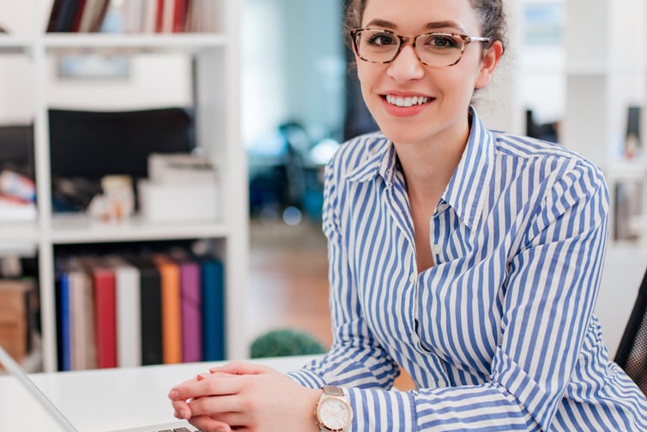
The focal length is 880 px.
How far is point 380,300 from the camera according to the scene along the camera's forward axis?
1.21m

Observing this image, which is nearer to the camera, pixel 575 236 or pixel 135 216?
pixel 575 236

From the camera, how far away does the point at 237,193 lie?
2388 millimetres

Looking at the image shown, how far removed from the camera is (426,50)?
1.15 meters

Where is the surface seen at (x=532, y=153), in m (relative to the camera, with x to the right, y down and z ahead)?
(0.27, -0.08, 1.19)

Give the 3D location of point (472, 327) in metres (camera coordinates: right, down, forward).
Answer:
(0.19, 0.14, 1.12)

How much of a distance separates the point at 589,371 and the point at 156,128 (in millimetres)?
2864

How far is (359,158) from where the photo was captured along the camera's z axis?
4.40 feet

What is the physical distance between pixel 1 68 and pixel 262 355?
4.47 meters

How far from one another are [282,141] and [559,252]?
8.16 meters

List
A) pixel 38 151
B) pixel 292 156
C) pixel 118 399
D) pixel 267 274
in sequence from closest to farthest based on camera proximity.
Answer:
pixel 118 399 → pixel 38 151 → pixel 267 274 → pixel 292 156

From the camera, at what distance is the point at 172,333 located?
235 centimetres

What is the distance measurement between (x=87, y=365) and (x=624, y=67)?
2568 mm

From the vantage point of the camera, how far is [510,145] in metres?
1.23

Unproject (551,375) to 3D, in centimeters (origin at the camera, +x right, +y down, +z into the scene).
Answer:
(26, 18, 103)

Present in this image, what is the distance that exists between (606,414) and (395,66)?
1.69 feet

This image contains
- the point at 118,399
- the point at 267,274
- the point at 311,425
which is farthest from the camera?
the point at 267,274

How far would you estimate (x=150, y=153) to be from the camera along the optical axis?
372 centimetres

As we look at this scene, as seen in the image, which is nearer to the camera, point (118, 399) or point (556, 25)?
point (118, 399)

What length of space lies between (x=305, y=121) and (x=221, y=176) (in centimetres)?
771

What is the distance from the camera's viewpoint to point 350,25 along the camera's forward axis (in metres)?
1.38

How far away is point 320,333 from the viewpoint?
14.7 ft

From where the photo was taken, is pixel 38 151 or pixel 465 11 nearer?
pixel 465 11
